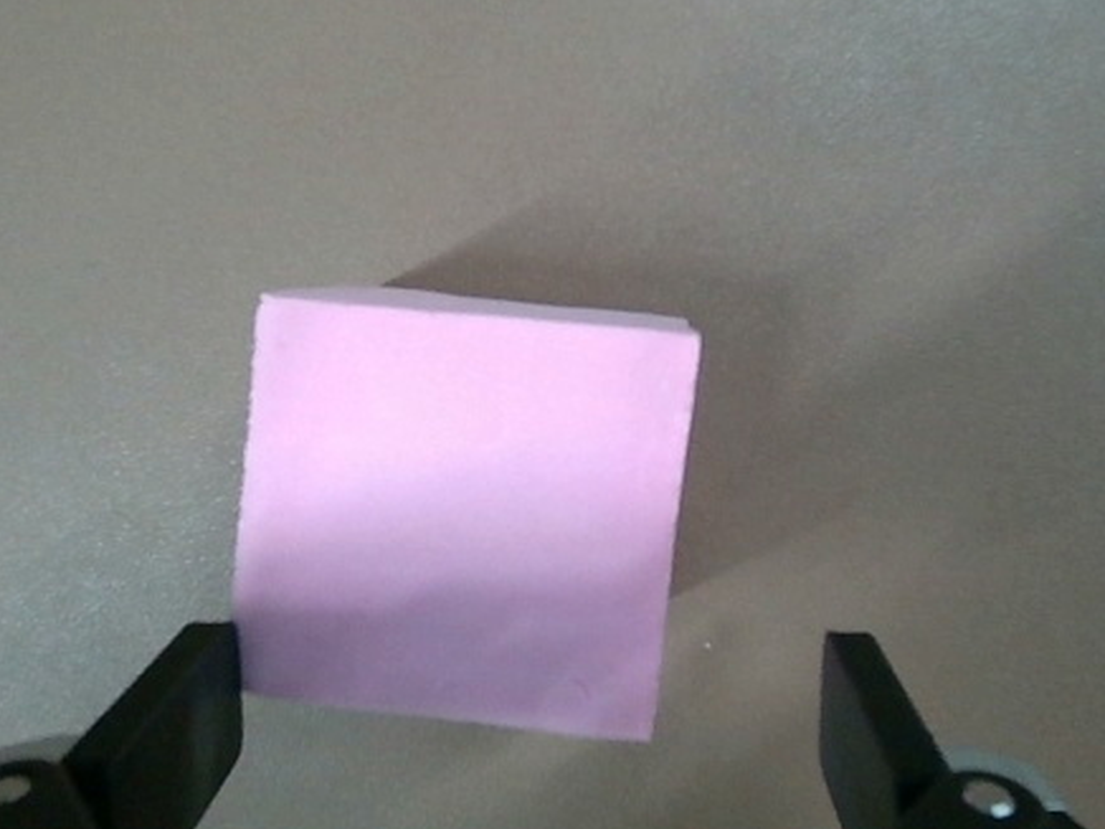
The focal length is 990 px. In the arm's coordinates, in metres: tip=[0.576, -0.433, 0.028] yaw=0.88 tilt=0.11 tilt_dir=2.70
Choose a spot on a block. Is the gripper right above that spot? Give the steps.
Block: pixel (467, 515)
Where the gripper would land: (534, 681)
Error right in the image ≈ -0.007 m
Error up in the image ≈ 0.032 m
Image right, in the arm's axes = (cos(yaw), sin(yaw)) = (cos(0.88), sin(0.88)) = (0.637, 0.771)
Image up, in the arm's axes = (-sin(yaw), cos(yaw)) = (-0.771, 0.637)
Move = error right × image right + error up × image up = -0.007 × (0.637, 0.771) + 0.032 × (-0.771, 0.637) = (-0.029, 0.015) m
Goal = tip + move = (0.576, -0.433) + (-0.029, 0.015) = (0.547, -0.418) m
Length of the move = √((-0.029)² + 0.015²) = 0.033 m
Lined up (within 0.02 m)? 0.033 ≥ 0.02, so no
